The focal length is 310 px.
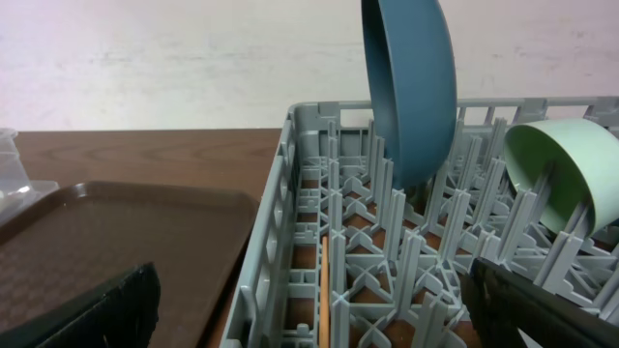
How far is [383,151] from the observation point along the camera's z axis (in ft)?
1.162

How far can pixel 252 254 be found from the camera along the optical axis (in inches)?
7.76

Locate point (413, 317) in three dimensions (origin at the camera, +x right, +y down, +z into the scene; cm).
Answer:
(8.5, 11.6, 24.9)

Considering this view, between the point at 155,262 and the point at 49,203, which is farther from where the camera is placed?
the point at 49,203

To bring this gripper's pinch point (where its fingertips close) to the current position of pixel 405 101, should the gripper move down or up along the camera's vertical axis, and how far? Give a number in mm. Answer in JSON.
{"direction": "up", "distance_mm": 82}

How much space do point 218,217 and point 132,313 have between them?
0.310 meters

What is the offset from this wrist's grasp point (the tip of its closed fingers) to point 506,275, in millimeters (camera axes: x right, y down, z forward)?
(52, -8, -15)

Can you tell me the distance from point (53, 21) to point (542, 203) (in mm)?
782

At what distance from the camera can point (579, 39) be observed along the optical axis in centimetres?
50.6

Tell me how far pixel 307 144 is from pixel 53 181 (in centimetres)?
37.3

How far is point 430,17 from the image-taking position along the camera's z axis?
0.208 m

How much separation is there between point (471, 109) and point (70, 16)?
691mm

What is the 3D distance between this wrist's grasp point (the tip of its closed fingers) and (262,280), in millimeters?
119

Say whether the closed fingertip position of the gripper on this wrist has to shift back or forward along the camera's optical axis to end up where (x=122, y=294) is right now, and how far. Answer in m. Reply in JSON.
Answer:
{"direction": "back", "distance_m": 0.017}

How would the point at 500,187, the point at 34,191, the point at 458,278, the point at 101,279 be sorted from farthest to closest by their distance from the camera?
the point at 34,191, the point at 500,187, the point at 101,279, the point at 458,278

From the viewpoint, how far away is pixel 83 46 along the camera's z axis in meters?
0.564

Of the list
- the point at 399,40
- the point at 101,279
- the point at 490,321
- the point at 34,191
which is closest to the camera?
the point at 490,321

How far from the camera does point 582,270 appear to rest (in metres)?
0.278

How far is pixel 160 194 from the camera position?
0.425 metres

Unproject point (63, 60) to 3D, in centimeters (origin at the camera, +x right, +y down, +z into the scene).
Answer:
(-45.4, -20.9, 58.0)

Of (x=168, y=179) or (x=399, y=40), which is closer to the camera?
(x=399, y=40)

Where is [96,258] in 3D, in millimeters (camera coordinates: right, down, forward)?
(-226, 93, 334)

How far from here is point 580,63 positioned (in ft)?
1.720

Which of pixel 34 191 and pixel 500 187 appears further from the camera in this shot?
pixel 34 191

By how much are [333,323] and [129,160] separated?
48.1 centimetres

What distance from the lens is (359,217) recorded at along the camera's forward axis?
0.369m

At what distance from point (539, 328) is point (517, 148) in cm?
32.8
